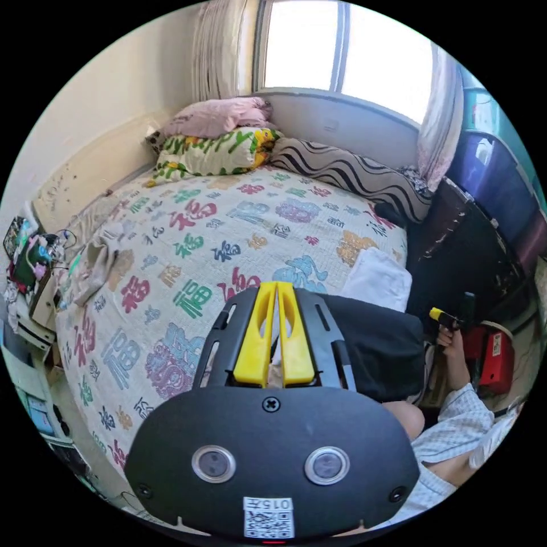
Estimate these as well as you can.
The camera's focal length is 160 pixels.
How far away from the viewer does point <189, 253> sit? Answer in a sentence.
It's about 53.6 cm away.
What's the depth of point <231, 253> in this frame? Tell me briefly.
54.7 cm or so.
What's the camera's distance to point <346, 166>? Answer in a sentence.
The depth is 81.1 cm.
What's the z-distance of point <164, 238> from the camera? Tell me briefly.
58.5 cm from the camera.
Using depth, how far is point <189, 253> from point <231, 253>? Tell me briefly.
Approximately 16.2 cm.
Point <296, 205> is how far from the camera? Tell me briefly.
Approximately 74.1 cm.
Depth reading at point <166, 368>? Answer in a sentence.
The camera is 33.3 cm from point <166, 368>.
